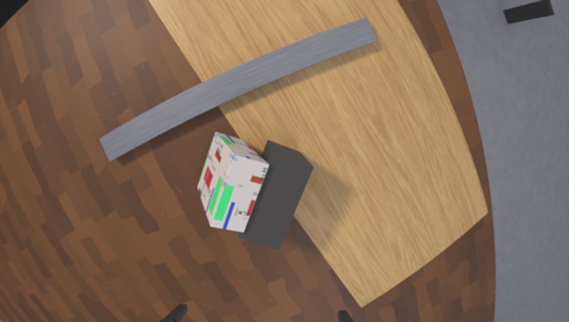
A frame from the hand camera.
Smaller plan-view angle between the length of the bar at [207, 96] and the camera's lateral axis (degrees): 23
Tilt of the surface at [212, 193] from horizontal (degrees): 71
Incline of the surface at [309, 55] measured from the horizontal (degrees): 0
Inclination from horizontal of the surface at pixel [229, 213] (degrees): 19
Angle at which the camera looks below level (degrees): 77
